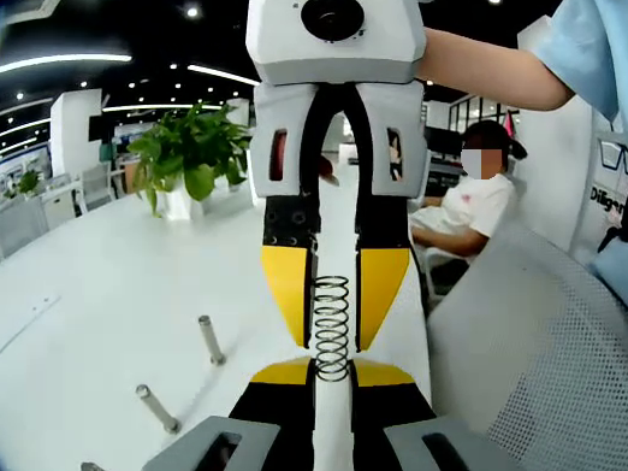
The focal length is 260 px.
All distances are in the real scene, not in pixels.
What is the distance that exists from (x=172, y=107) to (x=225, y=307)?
6688mm

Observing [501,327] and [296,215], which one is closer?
[296,215]

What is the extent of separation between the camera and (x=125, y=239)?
0.50 m

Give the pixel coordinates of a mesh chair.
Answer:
[580,366]

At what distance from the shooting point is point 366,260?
10.2cm

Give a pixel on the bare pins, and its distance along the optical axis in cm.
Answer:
[155,408], 12.7 cm

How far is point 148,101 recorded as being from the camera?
447.2 cm

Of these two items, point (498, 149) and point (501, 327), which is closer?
point (501, 327)

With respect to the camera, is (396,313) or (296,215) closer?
(296,215)

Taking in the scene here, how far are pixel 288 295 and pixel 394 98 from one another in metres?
0.10

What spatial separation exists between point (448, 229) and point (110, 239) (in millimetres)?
1133

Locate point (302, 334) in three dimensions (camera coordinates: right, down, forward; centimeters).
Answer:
(-0.5, 4.3, 10.6)

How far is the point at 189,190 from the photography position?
53.5 cm

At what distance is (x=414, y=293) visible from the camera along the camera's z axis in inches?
13.44

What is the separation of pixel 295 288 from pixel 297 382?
0.04 metres

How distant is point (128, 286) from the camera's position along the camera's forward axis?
33.0cm

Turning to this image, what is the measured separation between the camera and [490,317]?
19.0cm

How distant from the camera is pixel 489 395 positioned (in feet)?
0.48

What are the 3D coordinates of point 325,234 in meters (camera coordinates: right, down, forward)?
(0.024, -0.003, 0.539)
